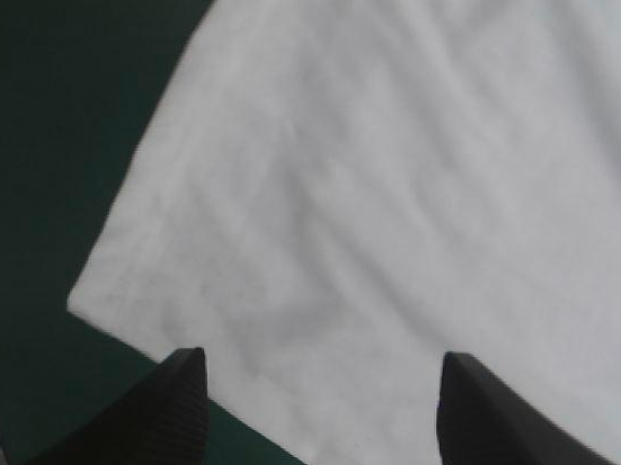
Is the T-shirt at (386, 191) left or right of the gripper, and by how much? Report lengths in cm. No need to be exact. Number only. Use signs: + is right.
3

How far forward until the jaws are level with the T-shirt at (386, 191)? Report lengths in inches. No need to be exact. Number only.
5

